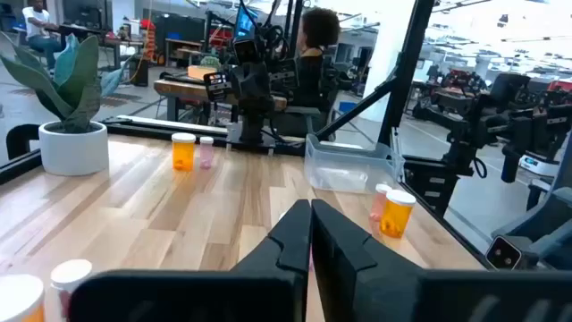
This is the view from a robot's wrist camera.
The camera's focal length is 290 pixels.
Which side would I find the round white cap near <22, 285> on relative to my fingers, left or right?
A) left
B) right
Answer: A
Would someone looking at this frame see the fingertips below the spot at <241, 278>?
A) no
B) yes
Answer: A
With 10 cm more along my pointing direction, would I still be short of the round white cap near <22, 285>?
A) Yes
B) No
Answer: B
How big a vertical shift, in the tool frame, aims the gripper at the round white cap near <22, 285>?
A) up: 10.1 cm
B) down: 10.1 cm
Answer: B
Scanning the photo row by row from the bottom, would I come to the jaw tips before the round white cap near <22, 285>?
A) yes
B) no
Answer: B
